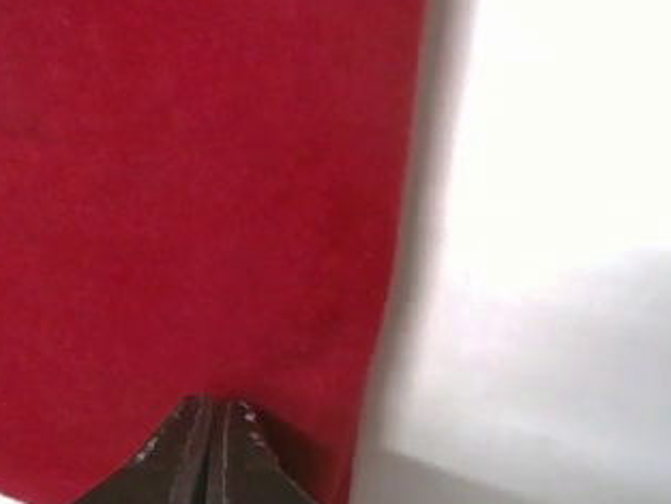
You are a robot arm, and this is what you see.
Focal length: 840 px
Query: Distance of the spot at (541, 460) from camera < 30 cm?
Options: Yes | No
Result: Yes
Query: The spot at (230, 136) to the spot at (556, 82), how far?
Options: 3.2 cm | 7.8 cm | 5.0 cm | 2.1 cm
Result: 5.0 cm
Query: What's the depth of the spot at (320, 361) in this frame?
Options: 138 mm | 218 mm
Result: 138 mm
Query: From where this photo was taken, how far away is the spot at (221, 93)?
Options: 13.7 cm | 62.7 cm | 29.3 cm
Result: 13.7 cm
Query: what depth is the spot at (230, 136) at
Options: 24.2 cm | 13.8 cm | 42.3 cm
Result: 13.8 cm
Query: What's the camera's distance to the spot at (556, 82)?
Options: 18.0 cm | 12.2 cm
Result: 12.2 cm
